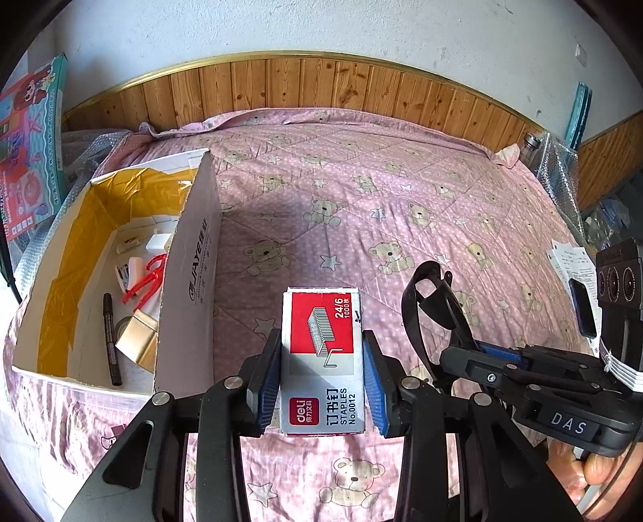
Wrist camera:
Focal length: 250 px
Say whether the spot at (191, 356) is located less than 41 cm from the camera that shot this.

Yep.

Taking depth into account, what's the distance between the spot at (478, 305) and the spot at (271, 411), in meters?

0.336 m.

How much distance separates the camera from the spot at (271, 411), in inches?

3.1 in.

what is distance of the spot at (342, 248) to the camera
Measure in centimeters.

34.9 cm.

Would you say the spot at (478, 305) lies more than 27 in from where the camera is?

Nope.

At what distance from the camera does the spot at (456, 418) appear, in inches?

2.4 in.

